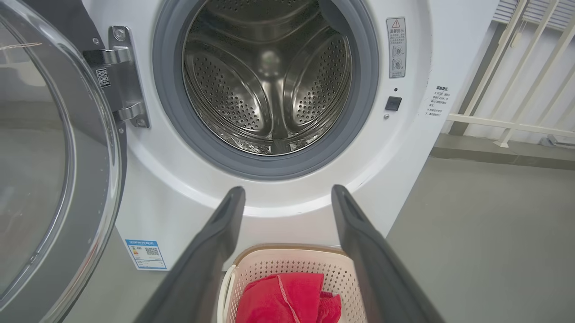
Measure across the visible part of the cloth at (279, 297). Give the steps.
True size ≈ 21.9 cm
Opposite edges: (241, 297), (340, 297)
Size in pixels = 340 - 241 = 99 px
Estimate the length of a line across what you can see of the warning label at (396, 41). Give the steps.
True size ≈ 8.3 cm
Opposite edges: (395, 18), (398, 77)
Size in pixels = sqrt((398 - 395)^2 + (77 - 18)^2) = 59 px
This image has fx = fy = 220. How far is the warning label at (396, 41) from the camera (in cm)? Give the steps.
Depth = focal length * true size / size in pixels = 220 * 8.3 / 59 = 30.9 cm
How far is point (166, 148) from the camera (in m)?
0.38
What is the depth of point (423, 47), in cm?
31.3
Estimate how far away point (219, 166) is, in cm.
40.2
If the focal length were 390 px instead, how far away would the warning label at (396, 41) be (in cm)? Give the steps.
Depth = focal length * true size / size in pixels = 390 * 8.3 / 59 = 54.9 cm
